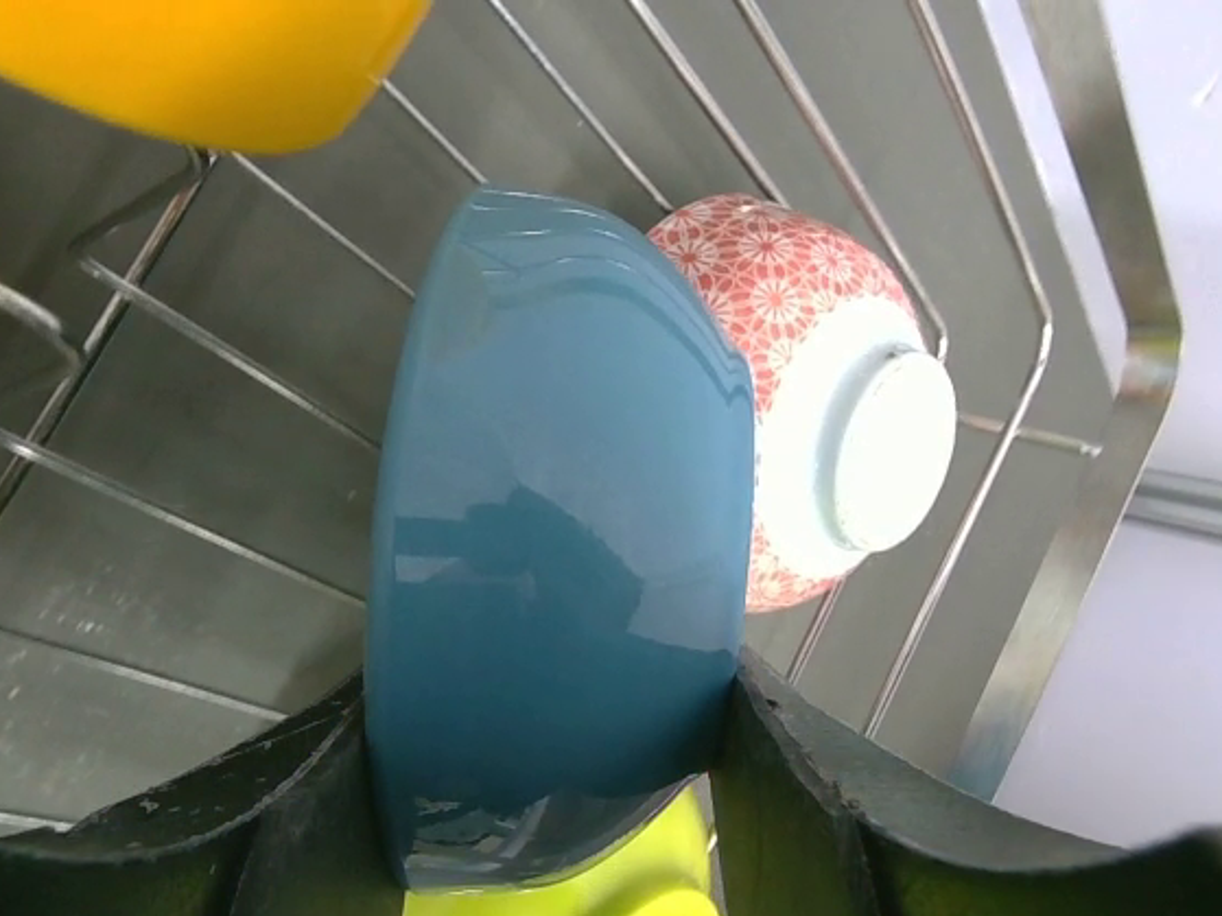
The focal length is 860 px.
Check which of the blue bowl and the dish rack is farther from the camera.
the dish rack
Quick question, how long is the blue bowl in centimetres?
8.9 centimeters
